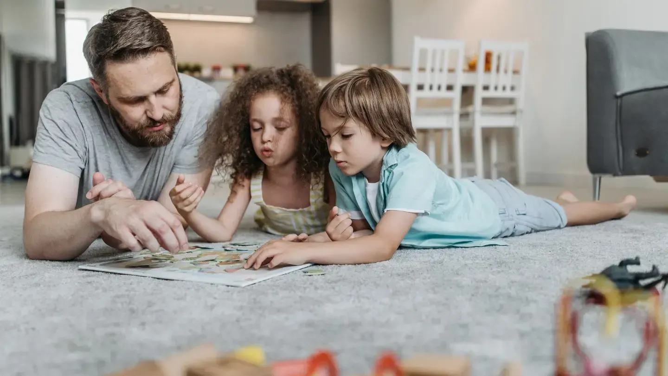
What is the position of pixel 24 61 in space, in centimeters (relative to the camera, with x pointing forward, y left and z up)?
(568, 296, 121)

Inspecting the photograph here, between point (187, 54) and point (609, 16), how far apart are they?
14.3ft

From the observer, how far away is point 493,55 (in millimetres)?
3949

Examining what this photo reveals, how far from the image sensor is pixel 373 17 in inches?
259

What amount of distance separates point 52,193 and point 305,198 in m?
0.66

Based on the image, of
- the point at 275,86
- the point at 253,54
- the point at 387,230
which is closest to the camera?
the point at 387,230

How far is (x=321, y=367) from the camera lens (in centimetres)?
51

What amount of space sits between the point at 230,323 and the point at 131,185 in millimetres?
873

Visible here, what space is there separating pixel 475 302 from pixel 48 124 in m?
1.04

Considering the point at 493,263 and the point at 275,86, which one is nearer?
the point at 493,263

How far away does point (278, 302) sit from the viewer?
907 millimetres

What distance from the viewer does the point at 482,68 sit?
4.00m

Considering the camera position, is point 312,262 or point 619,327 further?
point 312,262

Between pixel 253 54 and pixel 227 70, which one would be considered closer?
pixel 227 70

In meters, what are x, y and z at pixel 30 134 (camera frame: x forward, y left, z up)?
(5.93, 3.03, 0.54)

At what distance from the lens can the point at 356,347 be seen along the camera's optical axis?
0.70 meters

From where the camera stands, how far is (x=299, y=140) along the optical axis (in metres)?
1.57

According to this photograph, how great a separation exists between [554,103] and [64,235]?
367cm

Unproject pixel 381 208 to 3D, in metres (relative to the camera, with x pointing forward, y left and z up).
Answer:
(1.39, -0.11, -0.05)

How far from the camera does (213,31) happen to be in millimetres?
6547

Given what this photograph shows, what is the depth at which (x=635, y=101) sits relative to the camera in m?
2.15

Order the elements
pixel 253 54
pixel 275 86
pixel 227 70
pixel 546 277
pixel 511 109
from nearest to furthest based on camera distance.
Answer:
pixel 546 277, pixel 275 86, pixel 511 109, pixel 227 70, pixel 253 54

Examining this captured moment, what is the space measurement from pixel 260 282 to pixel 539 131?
12.1 feet
